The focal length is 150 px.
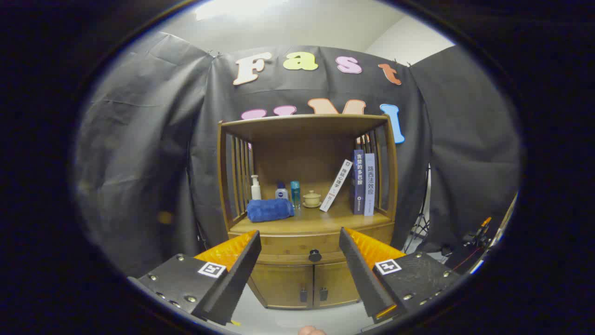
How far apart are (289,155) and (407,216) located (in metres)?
1.154

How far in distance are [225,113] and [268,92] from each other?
13.10 inches

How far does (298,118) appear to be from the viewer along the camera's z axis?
467 mm

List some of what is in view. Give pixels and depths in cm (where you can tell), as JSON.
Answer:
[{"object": "rolled blue towel", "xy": [270, 210], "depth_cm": 55.9}, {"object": "white pump bottle", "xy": [255, 188], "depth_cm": 71.0}, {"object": "countertop", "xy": [320, 219]}, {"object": "small lidded cup", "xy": [312, 199], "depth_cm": 77.2}, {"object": "wooden cabinet", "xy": [279, 284], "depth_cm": 43.1}, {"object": "tripod", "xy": [420, 228], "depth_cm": 110.2}]

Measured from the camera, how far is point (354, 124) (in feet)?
1.772

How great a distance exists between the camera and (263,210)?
546 mm

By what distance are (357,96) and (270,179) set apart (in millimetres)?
883

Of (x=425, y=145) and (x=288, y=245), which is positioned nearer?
(x=288, y=245)

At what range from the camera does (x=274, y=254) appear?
0.425 meters

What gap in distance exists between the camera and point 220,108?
81.5cm

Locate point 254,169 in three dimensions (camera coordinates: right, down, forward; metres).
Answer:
(-0.273, -0.026, 0.847)

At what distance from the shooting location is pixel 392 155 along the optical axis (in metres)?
0.464

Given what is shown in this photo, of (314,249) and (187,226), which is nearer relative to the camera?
(314,249)

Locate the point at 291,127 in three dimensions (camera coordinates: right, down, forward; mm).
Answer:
(-38, -204, 560)

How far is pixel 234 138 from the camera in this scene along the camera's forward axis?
1.853ft

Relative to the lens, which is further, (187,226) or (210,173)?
(210,173)

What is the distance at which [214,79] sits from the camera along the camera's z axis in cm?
75.5

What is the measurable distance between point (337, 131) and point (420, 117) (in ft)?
3.101
